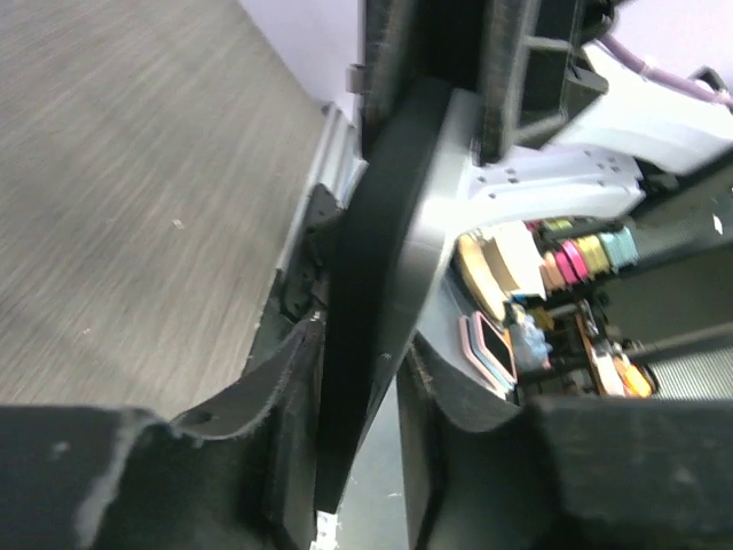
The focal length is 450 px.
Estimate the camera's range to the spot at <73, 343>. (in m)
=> ~0.239m
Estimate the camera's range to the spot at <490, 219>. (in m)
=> ~0.411m
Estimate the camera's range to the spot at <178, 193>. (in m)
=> ~0.344m
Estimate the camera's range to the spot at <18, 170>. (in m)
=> ~0.247m
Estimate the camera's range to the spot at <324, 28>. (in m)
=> ~0.591m
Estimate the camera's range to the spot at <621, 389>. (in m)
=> ~2.936m
